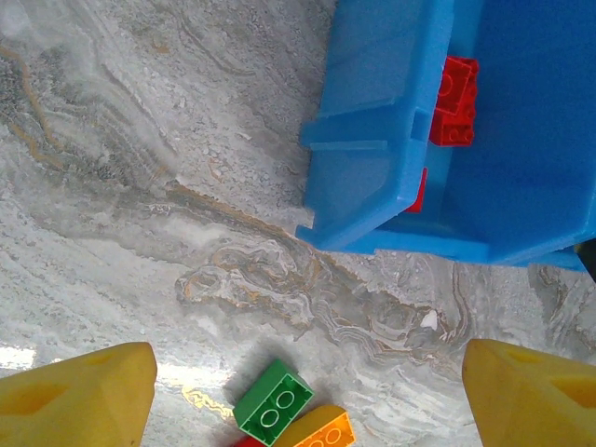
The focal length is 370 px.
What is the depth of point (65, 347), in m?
0.21
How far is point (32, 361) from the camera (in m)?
0.20
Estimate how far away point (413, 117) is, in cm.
14.9
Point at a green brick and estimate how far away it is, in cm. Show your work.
Position in the image: (272, 403)
Edge pixels: (251, 387), (292, 421)
Size in the image = √((292 − 251)² + (421 − 387)²) = 53 px
Physical size ≈ 3.7 cm
Distance = focal length × physical size ÷ size in the image = 370 × 3.7 ÷ 53 = 25.8 cm
